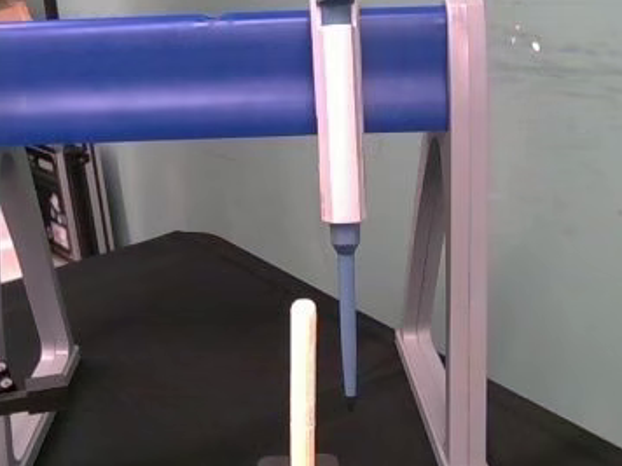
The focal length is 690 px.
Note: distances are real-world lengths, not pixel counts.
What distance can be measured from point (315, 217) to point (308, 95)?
0.70 metres

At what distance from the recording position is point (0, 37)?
1.184 ft

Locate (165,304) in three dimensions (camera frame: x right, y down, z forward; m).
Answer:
(-0.136, 0.067, 0.632)

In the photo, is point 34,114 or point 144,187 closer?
point 34,114

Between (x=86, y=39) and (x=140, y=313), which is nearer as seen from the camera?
(x=86, y=39)

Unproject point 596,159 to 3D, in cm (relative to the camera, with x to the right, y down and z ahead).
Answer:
(28.2, -7.3, 70.6)

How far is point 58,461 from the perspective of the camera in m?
0.43

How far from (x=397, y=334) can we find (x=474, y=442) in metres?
0.15

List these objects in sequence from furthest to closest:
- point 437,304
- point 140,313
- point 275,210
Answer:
1. point 275,210
2. point 437,304
3. point 140,313

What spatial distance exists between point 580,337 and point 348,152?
528 millimetres

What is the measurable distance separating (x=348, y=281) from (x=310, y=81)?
0.367 ft

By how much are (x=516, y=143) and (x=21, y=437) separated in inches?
22.81

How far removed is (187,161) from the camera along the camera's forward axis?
1.35 meters

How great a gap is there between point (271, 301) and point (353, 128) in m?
0.31

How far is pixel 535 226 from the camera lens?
78.0cm

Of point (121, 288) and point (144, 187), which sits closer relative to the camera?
point (121, 288)

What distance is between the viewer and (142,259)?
722mm

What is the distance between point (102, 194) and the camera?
1615 mm

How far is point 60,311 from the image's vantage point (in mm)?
501

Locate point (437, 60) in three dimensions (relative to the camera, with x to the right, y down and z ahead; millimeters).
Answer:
(68, -95, 381)

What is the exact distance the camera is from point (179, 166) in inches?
54.88

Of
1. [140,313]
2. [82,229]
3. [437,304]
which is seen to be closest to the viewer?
[140,313]

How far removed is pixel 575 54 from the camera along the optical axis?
2.264ft
